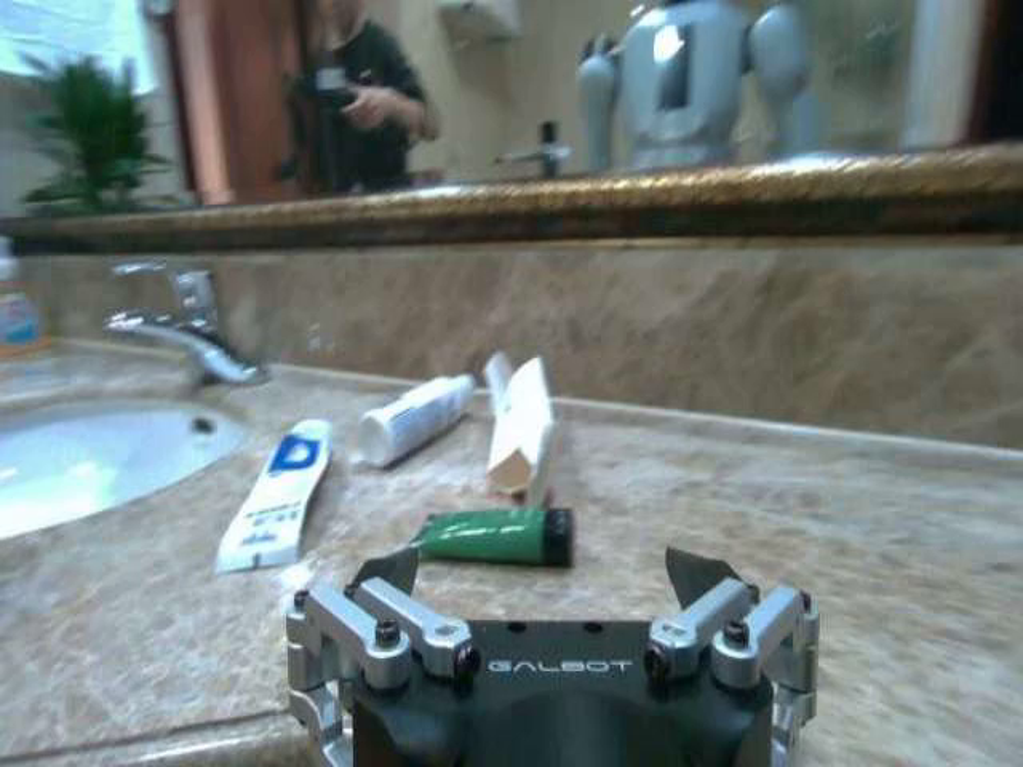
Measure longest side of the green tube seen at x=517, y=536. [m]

about 0.09 metres

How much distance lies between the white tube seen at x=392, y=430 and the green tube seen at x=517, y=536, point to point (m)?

about 0.17 metres

